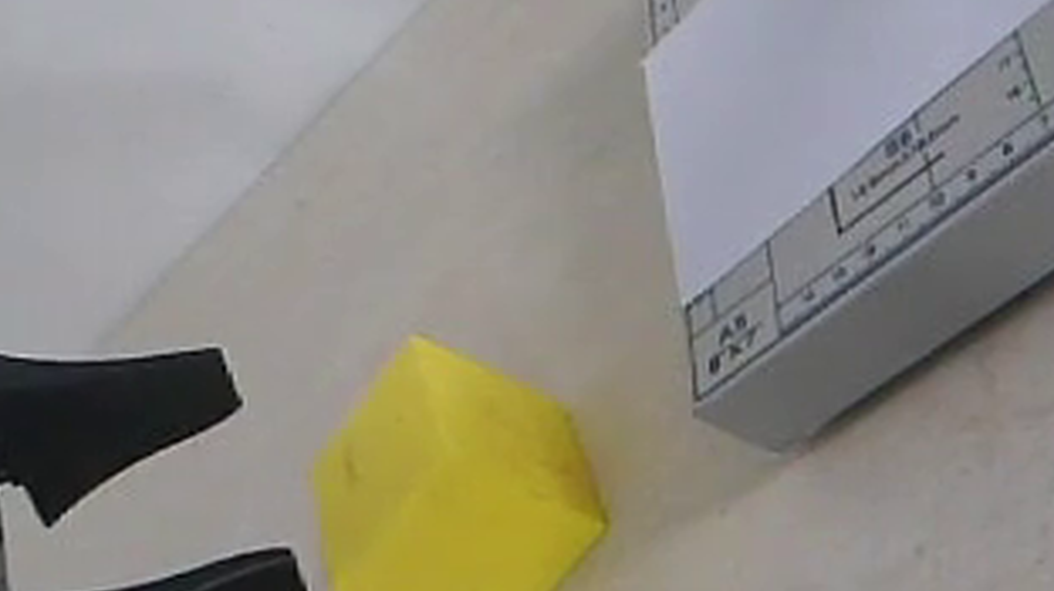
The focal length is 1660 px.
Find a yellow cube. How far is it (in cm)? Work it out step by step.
Pixel: (454, 481)
Edge pixels: (342, 427), (559, 582)
Size in pixels = √((559 - 342)² + (582 - 427)²) = 267 px
Physical size ≈ 8.2 cm
Distance from the camera = focal length × physical size / size in pixels = 1660 × 8.2 / 267 = 51.0 cm
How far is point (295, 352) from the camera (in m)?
0.731
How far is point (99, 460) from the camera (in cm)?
50.0
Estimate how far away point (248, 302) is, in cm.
80.3
